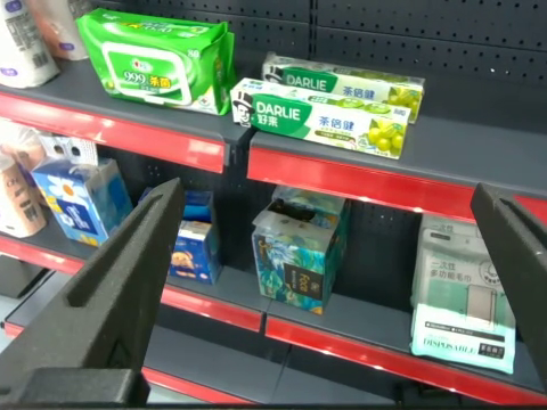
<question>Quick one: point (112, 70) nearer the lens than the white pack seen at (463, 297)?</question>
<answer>yep</answer>
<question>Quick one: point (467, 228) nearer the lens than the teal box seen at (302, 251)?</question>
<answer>nope</answer>
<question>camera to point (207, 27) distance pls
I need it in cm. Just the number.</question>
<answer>45.8</answer>
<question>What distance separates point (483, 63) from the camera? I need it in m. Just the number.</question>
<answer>0.559</answer>
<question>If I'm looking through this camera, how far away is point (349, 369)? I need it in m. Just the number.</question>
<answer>0.927</answer>
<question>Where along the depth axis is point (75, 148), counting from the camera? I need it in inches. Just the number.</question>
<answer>29.0</answer>
